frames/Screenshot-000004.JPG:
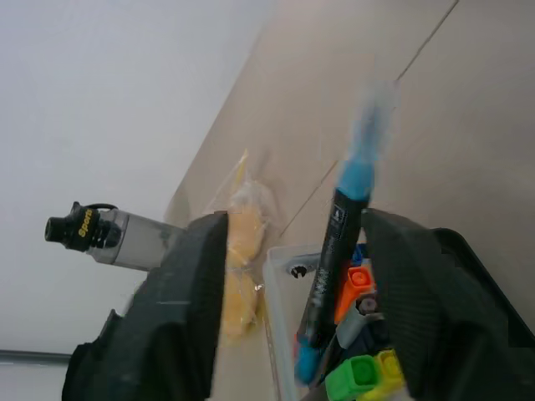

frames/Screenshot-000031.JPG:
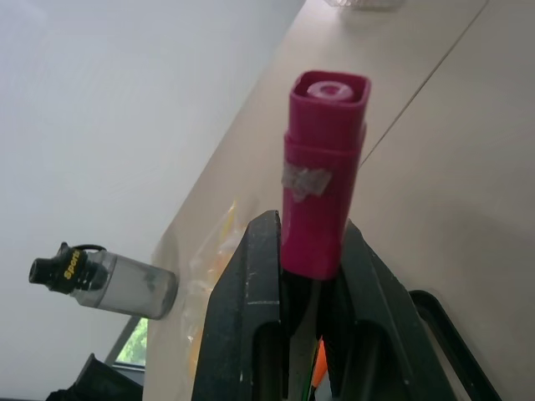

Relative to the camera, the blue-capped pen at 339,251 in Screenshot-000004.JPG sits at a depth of 12.6 cm.
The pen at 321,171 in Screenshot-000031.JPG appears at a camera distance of 5.7 cm.
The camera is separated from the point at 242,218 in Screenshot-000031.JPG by 41.2 cm.
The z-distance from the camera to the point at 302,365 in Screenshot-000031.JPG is 7.5 cm.
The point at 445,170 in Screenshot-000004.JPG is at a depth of 18.1 cm.
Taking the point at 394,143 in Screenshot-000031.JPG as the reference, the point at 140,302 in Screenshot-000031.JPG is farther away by 22.3 cm.
